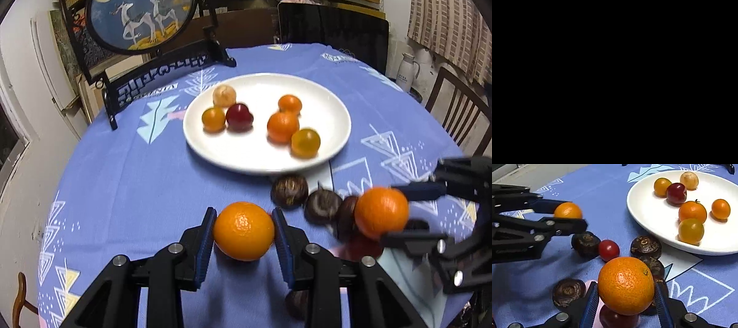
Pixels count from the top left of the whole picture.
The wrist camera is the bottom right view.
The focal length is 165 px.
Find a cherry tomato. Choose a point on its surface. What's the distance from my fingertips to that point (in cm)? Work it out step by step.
Where the fingertips would meet: at (628, 289), depth ≈ 12.9 cm
Cherry tomato: at (608, 249), depth ≈ 21.2 cm
Forward = object depth − fingertip depth = 21.2 − 12.9 = 8.3 cm
Right of the fingertips ≈ -2.5 cm
Down from the fingertips ≈ -2.9 cm
Distance = √(forward² + right² + down²) = √(8.3² + (-2.5)² + (-2.9)²) = 9.1 cm
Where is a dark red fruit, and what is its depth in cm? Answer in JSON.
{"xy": [618, 323], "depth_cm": 13.6}
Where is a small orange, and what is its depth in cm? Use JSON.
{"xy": [567, 210], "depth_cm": 16.9}
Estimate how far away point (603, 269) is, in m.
0.123
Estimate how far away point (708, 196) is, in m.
0.308
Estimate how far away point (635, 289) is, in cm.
10.7
